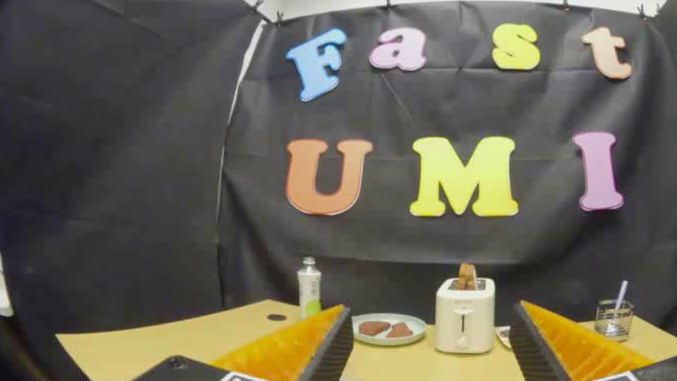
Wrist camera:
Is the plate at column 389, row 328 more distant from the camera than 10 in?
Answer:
yes
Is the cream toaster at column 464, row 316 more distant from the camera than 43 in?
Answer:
no
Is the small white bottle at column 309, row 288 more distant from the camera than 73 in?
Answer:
no
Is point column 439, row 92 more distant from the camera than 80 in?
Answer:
no
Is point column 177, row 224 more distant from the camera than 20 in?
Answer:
yes
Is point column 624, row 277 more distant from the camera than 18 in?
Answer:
yes
